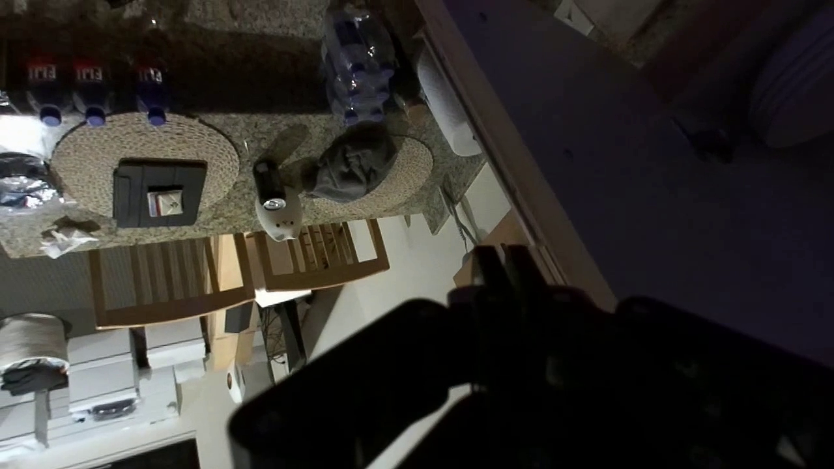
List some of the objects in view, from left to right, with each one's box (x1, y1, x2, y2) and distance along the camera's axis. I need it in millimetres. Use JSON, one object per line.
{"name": "white storage box", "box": [0, 393, 48, 461], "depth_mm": 2973}
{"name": "crumpled white tissue", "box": [40, 227, 98, 259], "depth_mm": 1123}
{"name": "round woven placemat", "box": [50, 113, 239, 217], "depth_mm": 978}
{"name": "white storage box", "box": [68, 329, 138, 414], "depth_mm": 3163}
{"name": "wooden chair", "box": [89, 234, 254, 330], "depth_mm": 1549}
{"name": "black tablet case", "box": [113, 160, 207, 228], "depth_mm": 1056}
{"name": "white storage box", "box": [145, 318, 205, 369], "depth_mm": 3339}
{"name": "wooden chair", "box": [252, 220, 390, 292], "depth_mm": 1744}
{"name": "white piggy bank", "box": [255, 186, 303, 242], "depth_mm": 1215}
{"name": "dark gray cap", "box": [303, 124, 396, 203], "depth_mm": 1207}
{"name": "round woven placemat", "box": [313, 137, 433, 220], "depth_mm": 1411}
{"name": "plastic water bottle pack", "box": [321, 10, 397, 126], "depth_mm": 969}
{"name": "white paper towel roll", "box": [416, 48, 482, 156], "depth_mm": 1121}

